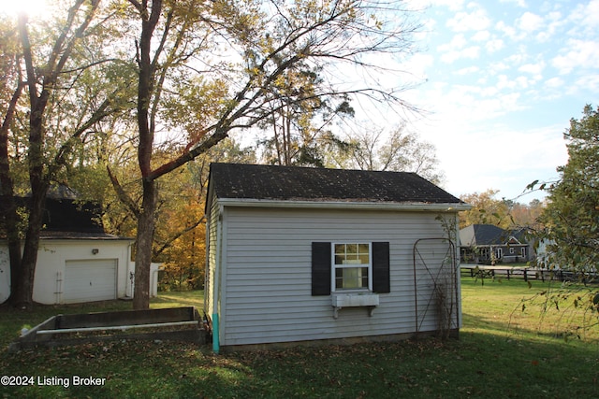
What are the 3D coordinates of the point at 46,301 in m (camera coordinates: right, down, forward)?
(-9.73, 3.92, 14.83)

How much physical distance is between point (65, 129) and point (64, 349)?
907 centimetres

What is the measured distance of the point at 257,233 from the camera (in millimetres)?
7852

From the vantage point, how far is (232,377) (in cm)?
602

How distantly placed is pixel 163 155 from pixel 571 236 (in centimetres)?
1245

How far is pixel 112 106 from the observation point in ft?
36.4

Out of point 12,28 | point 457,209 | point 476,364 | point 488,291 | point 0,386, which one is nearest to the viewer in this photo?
point 0,386

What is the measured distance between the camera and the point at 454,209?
28.8ft

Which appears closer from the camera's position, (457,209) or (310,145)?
(457,209)

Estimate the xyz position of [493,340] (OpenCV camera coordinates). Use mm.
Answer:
(4448, 3237, 8836)

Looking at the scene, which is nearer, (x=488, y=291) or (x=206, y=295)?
(x=206, y=295)

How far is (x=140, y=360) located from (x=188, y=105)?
19.6 feet

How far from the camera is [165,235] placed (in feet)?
85.5

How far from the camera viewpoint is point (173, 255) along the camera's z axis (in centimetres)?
2434

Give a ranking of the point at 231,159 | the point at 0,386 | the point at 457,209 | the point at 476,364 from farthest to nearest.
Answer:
the point at 231,159, the point at 457,209, the point at 476,364, the point at 0,386

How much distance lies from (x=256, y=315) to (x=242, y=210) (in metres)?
2.11

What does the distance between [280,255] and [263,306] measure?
3.46 ft

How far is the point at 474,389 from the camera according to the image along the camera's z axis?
5.84 m

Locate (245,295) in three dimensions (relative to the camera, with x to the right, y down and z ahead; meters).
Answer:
(-1.06, 1.91, 7.63)

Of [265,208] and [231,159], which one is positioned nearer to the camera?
[265,208]

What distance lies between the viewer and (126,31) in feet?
37.4

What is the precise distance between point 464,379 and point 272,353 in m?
3.41

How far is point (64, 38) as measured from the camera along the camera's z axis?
11664 mm
